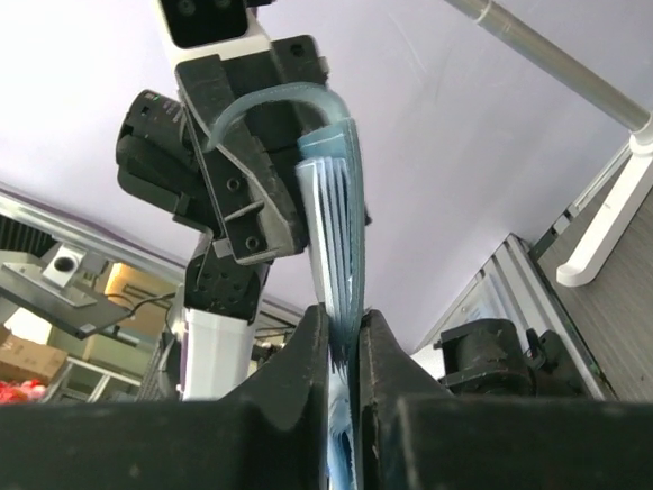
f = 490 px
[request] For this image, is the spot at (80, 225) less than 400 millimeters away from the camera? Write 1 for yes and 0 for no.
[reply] 0
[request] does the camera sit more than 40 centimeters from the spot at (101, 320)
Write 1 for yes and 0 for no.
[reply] 1
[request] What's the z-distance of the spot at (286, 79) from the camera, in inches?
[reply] About 9 inches from the camera.
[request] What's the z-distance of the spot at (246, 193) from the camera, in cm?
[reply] It's about 23 centimeters away.
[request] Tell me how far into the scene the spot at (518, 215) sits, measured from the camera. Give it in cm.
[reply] 71 centimeters, roughly.
